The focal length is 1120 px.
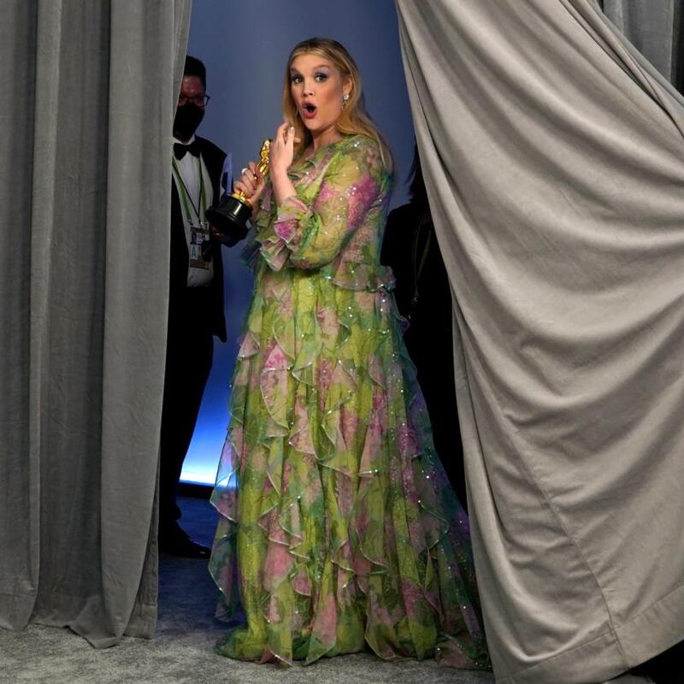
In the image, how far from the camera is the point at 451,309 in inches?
133

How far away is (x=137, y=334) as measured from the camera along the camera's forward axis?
9.75ft

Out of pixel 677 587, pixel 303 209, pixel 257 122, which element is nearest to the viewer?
pixel 677 587

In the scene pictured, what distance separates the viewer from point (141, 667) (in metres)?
2.79

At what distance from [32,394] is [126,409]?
0.28 m

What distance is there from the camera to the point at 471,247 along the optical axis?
255 centimetres

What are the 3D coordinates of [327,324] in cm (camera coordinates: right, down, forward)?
(-4, -5, 298)

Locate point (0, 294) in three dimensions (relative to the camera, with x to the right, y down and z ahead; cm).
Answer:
(-94, -13, 309)

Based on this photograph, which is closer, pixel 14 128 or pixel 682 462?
pixel 682 462

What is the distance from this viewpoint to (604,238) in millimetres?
2475

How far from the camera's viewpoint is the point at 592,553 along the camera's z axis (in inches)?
96.3

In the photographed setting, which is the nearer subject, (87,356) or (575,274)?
(575,274)

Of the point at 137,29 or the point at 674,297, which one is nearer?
the point at 674,297

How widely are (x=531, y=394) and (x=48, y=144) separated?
1467 millimetres

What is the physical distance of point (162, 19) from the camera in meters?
2.92

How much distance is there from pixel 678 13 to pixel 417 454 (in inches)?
49.9

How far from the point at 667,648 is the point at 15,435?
1.78 meters

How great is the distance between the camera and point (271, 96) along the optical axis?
16.4ft

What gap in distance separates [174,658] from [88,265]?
1073mm

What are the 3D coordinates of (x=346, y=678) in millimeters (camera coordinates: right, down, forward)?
(11, 821, 2744)

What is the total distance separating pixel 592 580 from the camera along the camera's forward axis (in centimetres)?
244

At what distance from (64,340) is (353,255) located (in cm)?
82

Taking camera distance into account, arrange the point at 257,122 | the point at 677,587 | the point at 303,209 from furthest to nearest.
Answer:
the point at 257,122 → the point at 303,209 → the point at 677,587
